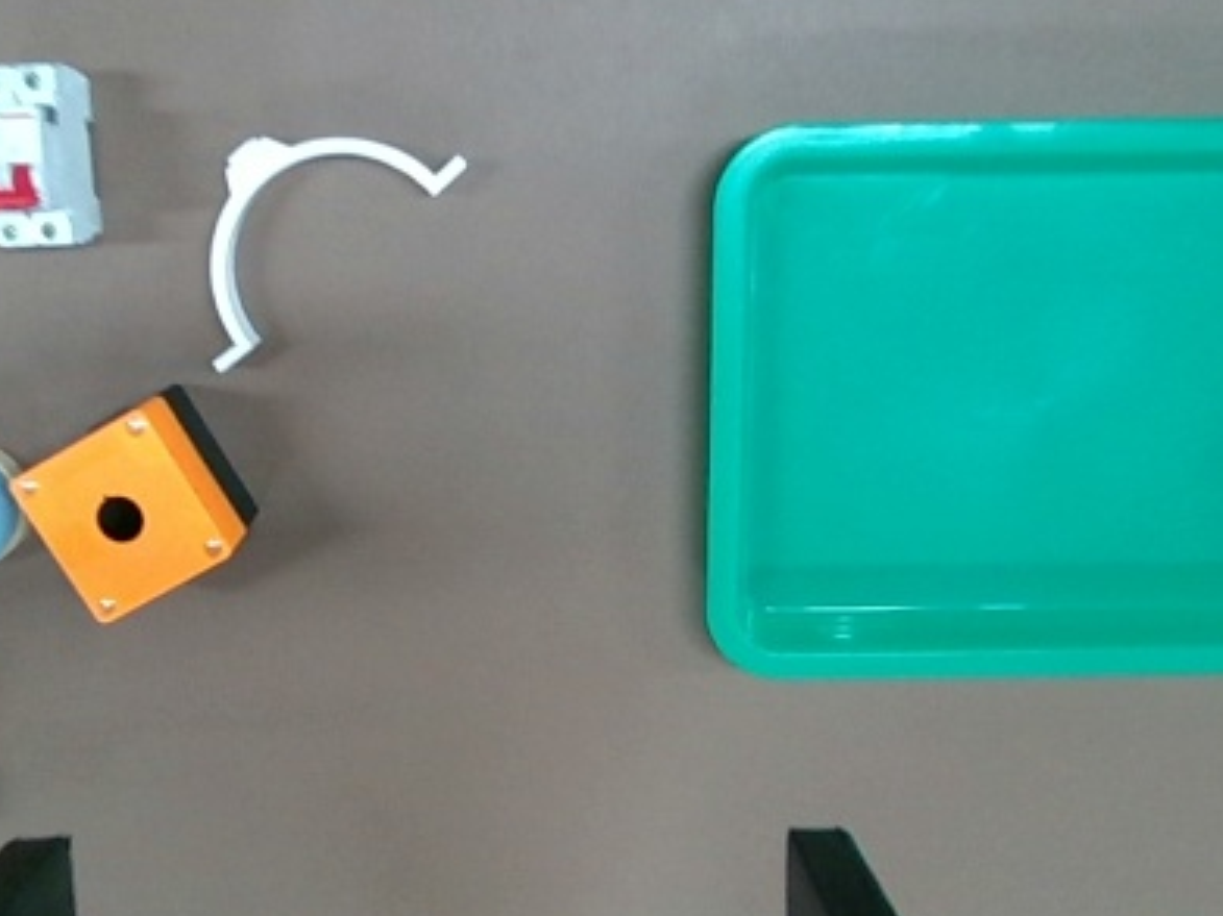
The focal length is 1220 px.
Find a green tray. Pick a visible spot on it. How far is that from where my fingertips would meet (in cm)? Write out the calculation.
Where the fingertips would meet: at (431, 855), depth ≈ 16.4 cm
Green tray: at (1071, 392), depth ≈ 58.2 cm
Ahead = object depth − fingertip depth = 58.2 − 16.4 = 41.8 cm
Right of the fingertips ≈ 28.1 cm
Down from the fingertips ≈ -7.0 cm
Straight-line distance = √(ahead² + right² + down²) = √(41.8² + 28.1² + (-7.0)²) = 50.9 cm
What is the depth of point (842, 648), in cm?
59.2
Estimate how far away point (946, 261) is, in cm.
56.9
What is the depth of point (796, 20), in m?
0.55
